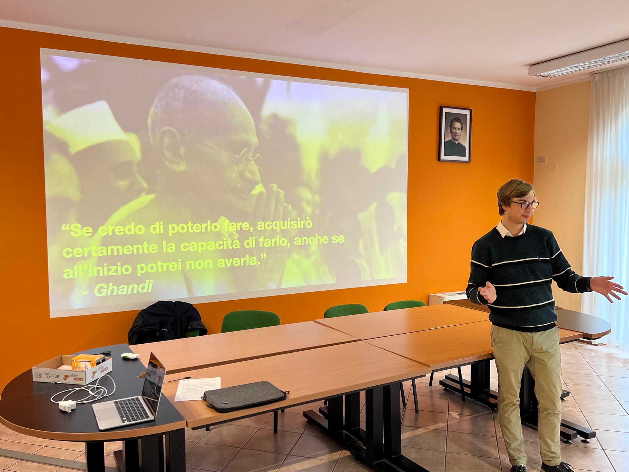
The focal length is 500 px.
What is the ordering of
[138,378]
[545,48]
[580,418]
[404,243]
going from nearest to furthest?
[138,378] → [580,418] → [545,48] → [404,243]

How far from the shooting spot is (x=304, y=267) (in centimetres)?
516

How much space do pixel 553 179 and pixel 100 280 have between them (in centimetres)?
545

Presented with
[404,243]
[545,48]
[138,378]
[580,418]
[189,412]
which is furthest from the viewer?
[404,243]

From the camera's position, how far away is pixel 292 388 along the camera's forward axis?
2.41 meters

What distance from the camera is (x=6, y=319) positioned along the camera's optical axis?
3917 millimetres

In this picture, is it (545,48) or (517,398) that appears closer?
(517,398)

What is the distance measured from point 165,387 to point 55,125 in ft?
8.75

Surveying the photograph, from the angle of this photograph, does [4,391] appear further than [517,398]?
No

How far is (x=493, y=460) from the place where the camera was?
319cm

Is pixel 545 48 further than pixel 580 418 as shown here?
Yes

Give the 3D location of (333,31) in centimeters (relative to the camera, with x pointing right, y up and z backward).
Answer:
(16, 172, -419)

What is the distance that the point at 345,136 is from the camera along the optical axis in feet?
17.6

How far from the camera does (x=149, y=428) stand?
1957 mm

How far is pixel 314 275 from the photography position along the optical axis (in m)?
5.23

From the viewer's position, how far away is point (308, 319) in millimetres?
5225

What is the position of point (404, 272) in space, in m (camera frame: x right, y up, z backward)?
(1.04, -0.42, -5.81)

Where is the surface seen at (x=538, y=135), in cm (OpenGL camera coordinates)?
(293, 132, -657)

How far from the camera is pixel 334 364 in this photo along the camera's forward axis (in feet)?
9.12

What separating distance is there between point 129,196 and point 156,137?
1.88 feet

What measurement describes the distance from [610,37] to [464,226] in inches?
98.9

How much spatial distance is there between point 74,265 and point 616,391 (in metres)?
4.75

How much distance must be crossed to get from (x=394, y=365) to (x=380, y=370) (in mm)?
124
